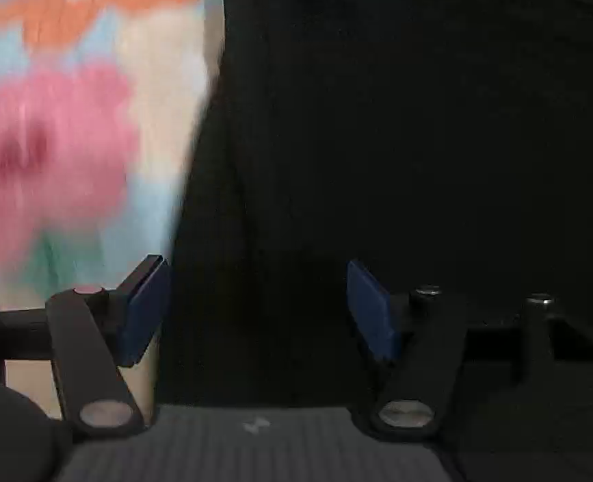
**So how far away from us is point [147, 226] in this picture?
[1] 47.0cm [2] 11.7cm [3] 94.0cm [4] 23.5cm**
4

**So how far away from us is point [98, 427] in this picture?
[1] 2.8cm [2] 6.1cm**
2

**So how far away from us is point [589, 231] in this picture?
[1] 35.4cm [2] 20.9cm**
2

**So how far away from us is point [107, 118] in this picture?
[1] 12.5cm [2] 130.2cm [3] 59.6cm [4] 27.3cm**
4

